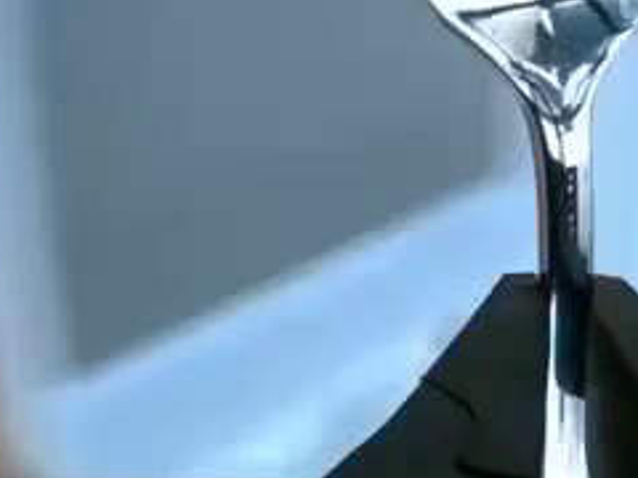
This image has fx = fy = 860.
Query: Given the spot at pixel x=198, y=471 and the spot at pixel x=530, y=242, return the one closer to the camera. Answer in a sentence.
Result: The spot at pixel x=198, y=471 is in front.
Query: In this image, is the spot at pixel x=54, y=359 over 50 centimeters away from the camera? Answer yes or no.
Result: No
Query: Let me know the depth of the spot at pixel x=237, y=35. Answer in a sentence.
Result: It's 22.1 centimeters away.
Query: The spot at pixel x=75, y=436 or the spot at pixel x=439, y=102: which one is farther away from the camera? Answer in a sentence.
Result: That would be the spot at pixel x=439, y=102.
